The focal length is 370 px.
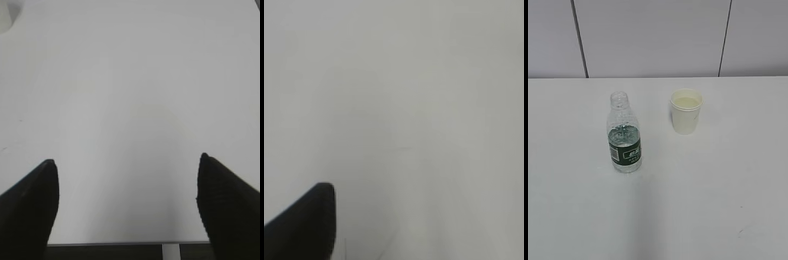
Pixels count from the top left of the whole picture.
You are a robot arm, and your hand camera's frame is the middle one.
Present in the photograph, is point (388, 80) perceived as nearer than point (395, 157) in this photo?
No

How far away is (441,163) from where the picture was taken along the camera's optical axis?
0.40 m

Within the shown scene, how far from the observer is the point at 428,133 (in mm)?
425

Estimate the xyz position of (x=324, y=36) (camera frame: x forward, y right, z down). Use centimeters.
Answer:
(54.3, -9.9, -13.4)

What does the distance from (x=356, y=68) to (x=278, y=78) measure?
99 millimetres

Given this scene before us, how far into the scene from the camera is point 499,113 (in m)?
0.43

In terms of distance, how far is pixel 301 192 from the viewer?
0.40m

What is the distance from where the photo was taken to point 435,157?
0.41 meters

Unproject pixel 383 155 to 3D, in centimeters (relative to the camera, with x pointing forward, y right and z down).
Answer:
(41.4, -1.1, 2.7)

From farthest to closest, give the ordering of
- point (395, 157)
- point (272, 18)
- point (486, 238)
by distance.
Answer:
point (272, 18) > point (395, 157) > point (486, 238)

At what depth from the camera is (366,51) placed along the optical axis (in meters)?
0.52

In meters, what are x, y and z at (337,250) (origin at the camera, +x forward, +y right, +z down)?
(0.360, -0.050, 0.109)

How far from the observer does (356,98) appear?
46.8 cm

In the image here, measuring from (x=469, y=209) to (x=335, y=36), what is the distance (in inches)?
12.43

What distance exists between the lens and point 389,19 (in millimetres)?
555

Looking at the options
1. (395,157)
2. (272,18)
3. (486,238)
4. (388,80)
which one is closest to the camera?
(486,238)

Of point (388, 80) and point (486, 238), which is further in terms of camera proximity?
point (388, 80)

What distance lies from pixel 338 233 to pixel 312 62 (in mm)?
245

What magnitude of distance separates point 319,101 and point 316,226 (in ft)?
1.23

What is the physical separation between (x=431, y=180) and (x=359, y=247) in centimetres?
9.4

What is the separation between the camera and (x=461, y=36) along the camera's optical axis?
0.52 meters

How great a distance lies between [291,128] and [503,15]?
1.102 ft

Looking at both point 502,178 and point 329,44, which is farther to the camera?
point 329,44
